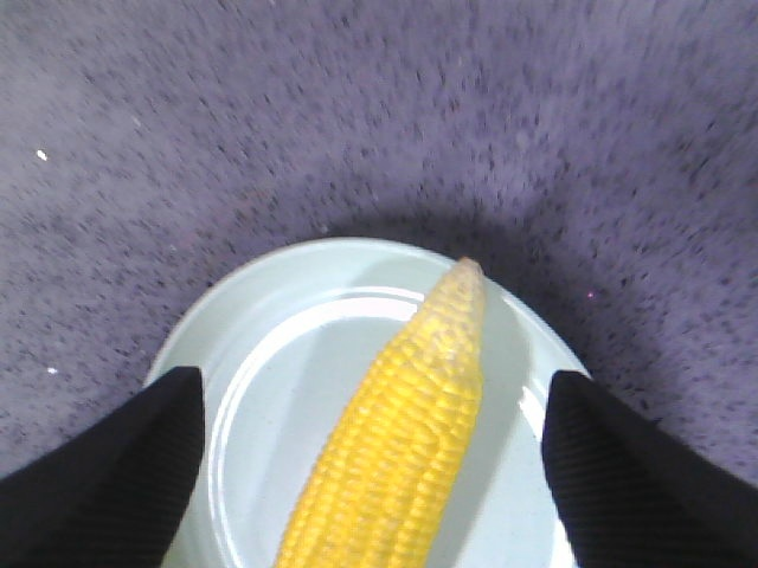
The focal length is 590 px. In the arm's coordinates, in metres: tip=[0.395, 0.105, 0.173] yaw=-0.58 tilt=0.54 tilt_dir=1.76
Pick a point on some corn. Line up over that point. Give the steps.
Corn: at (370, 509)
Where the gripper would land: (453, 370)
Offset right in the image ≈ -0.023 m
Offset up in the image ≈ -0.042 m
Image right, in the arm's axes = (cos(yaw), sin(yaw)) = (cos(-0.58), sin(-0.58)) = (0.836, -0.548)
Image up, in the arm's axes = (-sin(yaw), cos(yaw)) = (0.548, 0.836)
Move = offset right × image right + offset up × image up = -0.023 × (0.836, -0.548) + (-0.042) × (0.548, 0.836) = (-0.042, -0.023) m
Target = tip + move = (0.395, 0.105) + (-0.042, -0.023) = (0.353, 0.082) m
Distance to move = √((-0.042)² + (-0.023)²) = 0.048 m
Already lined up (within 0.02 m)? 0.048 ≥ 0.02, so no
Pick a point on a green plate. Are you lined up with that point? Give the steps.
Green plate: at (286, 336)
Where the gripper would land: (453, 370)
Offset right in the image ≈ -0.078 m
Offset up in the image ≈ 0.002 m
Image right, in the arm's axes = (cos(yaw), sin(yaw)) = (cos(-0.58), sin(-0.58)) = (0.836, -0.548)
Image up, in the arm's axes = (-sin(yaw), cos(yaw)) = (0.548, 0.836)
Move = offset right × image right + offset up × image up = -0.078 × (0.836, -0.548) + 0.002 × (0.548, 0.836) = (-0.064, 0.044) m
Target = tip + move = (0.395, 0.105) + (-0.064, 0.044) = (0.331, 0.149) m
Distance to move = √((-0.064)² + 0.044²) = 0.078 m
Lined up (within 0.02 m)? 0.078 ≥ 0.02, so no
